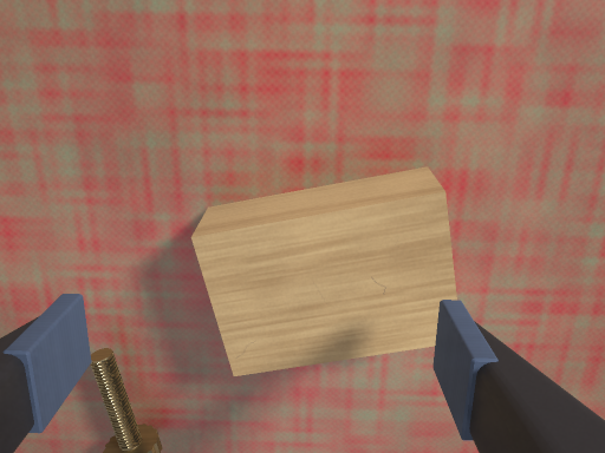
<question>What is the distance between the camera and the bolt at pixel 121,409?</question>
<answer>About 17.7 cm</answer>
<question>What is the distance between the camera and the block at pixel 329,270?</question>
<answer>About 14.3 cm</answer>
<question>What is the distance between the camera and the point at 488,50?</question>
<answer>About 14.3 cm</answer>
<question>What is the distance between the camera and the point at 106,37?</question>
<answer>About 14.4 cm</answer>
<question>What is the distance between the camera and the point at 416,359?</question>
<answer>About 18.1 cm</answer>
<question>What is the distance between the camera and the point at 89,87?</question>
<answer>About 15.0 cm</answer>
